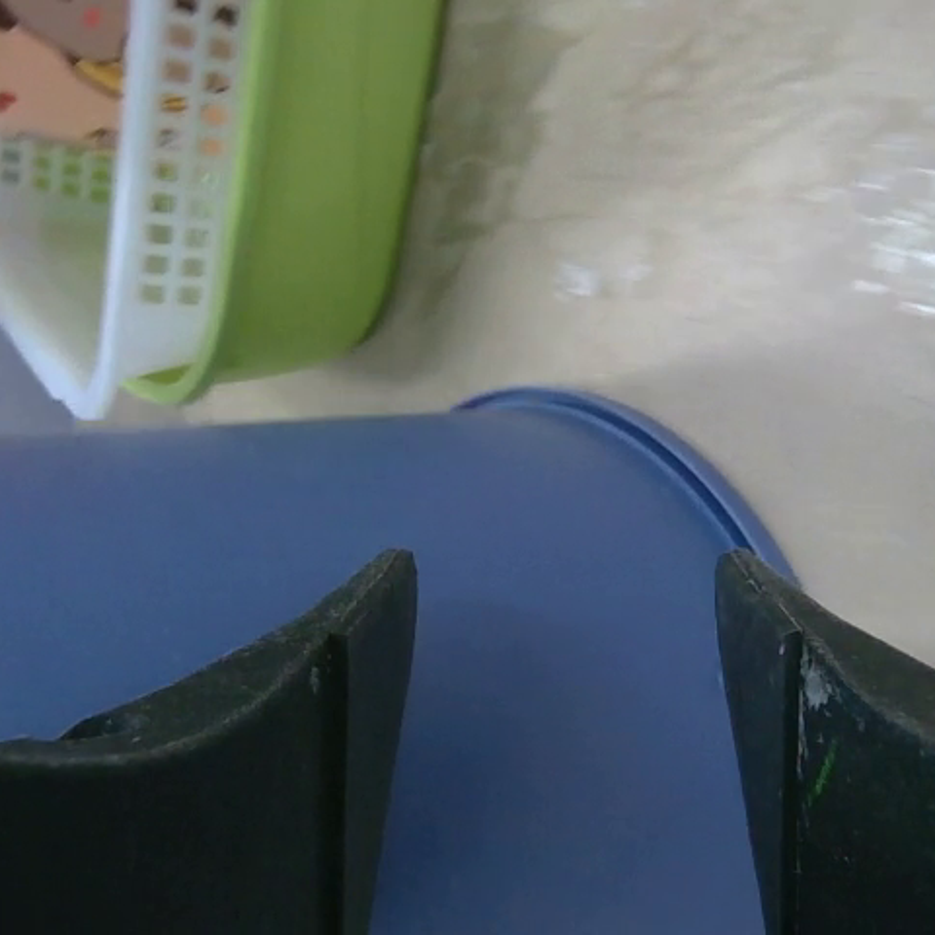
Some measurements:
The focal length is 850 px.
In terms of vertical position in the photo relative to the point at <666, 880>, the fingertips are further up.
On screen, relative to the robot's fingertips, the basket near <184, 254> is higher.
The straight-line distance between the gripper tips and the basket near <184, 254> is 20 centimetres.
